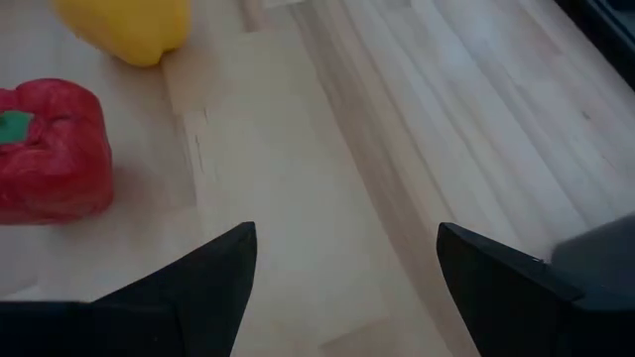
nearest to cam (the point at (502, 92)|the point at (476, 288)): the point at (476, 288)
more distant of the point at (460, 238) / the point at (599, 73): the point at (599, 73)
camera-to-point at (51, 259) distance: 7 inches
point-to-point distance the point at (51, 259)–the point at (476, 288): 9 inches
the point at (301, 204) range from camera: 8 inches
